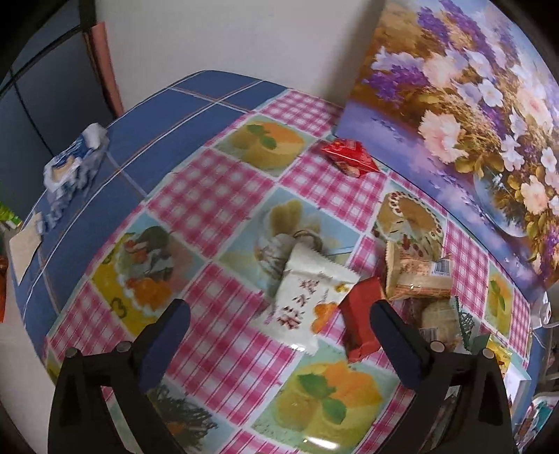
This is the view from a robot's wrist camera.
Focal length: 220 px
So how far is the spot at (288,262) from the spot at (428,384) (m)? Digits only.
0.156
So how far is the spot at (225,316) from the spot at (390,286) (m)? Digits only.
0.167
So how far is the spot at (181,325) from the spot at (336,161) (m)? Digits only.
0.249
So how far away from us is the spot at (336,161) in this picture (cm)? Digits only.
25.5
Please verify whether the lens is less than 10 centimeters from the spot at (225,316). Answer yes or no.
No.
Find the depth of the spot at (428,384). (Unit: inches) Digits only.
1.8
